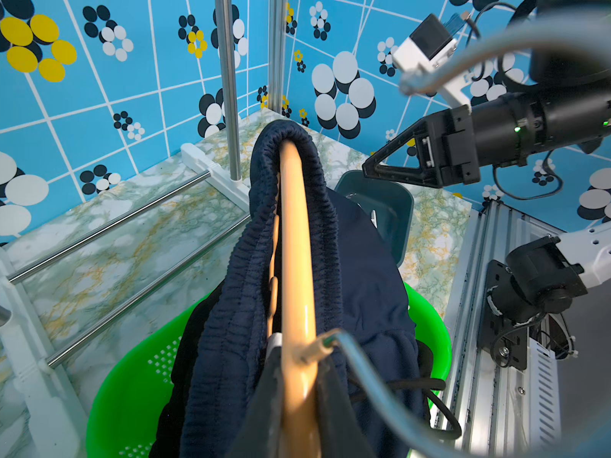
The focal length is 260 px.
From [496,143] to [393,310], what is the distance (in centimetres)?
18.7

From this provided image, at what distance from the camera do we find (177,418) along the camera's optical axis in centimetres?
31.3

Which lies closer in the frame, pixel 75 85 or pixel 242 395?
pixel 242 395

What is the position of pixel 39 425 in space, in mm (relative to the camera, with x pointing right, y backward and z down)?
(-292, -279, 201)

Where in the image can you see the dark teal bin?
(391, 199)

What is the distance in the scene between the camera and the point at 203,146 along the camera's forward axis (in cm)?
69.7

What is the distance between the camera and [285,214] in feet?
0.364

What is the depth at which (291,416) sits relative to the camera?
0.076m

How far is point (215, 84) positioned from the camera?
66.7cm

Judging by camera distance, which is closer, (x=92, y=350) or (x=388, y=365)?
(x=388, y=365)

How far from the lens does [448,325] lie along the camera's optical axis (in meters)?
0.472

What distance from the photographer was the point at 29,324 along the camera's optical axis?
0.342m

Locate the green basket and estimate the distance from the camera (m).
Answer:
[130, 388], 0.280 m

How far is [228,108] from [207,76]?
29.7 centimetres

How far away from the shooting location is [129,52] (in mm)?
463

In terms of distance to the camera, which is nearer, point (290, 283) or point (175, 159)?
point (290, 283)

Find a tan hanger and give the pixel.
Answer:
[294,237]

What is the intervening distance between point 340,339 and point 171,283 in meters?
0.437

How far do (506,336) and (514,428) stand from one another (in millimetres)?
123

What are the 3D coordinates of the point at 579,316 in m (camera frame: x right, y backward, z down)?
(0.515, -0.517, 0.155)
